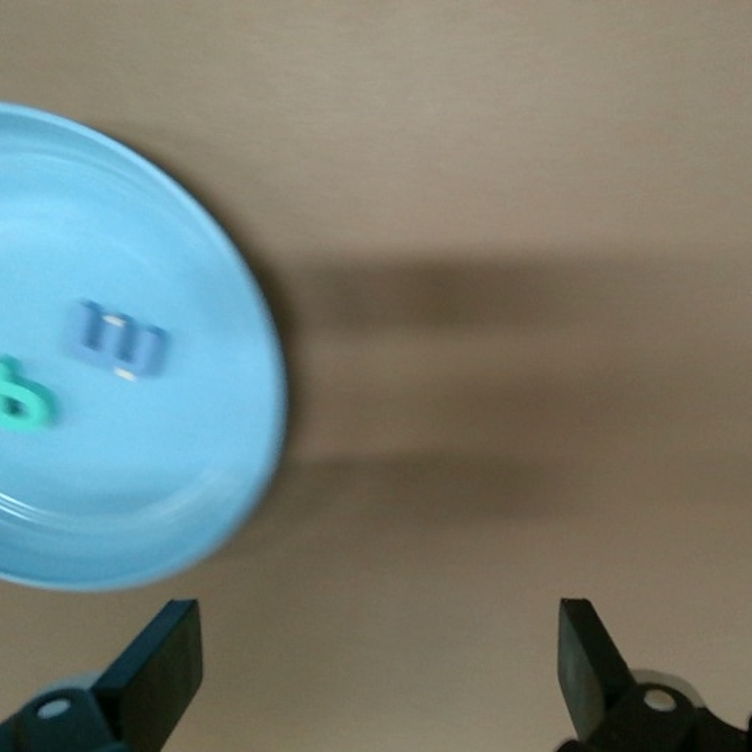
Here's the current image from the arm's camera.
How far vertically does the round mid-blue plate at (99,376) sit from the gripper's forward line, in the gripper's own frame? 2.2 in up.
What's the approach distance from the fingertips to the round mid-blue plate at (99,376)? 3.8 in.
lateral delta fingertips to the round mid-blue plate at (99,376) 5.0 in left.
